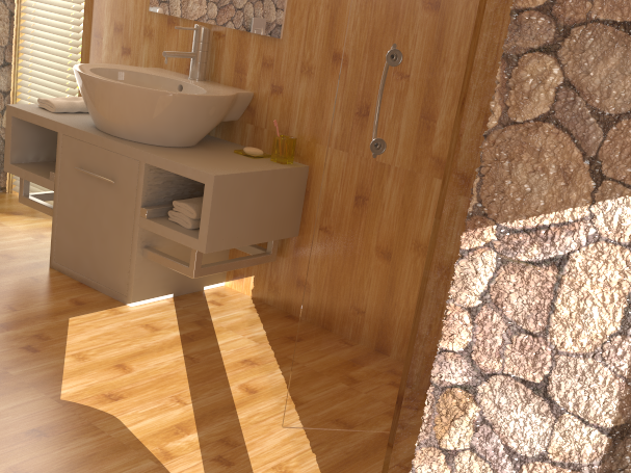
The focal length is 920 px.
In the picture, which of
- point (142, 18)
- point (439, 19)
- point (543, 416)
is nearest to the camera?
point (543, 416)

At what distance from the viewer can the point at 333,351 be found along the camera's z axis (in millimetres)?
2507

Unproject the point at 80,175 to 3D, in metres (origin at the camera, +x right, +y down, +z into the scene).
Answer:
(-0.86, -0.22, 3.39)

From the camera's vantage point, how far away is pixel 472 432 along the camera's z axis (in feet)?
5.34

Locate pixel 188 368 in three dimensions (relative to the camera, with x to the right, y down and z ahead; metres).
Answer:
(-0.40, 0.42, 2.88)

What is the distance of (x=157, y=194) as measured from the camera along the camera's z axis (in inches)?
128

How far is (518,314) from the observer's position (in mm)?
1550

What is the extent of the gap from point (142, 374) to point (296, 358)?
57cm

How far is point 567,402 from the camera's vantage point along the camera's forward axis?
4.96 feet

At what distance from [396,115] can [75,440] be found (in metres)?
1.17

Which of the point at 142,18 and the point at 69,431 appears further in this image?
the point at 142,18

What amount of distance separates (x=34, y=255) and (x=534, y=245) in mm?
2633

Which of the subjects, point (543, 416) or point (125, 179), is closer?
point (543, 416)

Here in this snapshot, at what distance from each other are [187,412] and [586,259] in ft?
4.78

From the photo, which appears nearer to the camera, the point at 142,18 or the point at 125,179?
the point at 125,179

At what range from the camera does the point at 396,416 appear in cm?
173

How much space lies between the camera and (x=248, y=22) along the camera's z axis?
11.3 ft

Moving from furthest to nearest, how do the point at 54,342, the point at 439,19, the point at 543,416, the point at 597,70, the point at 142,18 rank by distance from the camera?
the point at 142,18, the point at 54,342, the point at 439,19, the point at 543,416, the point at 597,70

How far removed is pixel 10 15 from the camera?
13.9 feet

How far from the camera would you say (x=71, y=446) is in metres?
2.31

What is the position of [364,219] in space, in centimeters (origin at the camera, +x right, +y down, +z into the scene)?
(13, -4, 241)

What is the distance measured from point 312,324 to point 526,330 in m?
1.00

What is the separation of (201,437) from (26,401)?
19.6 inches
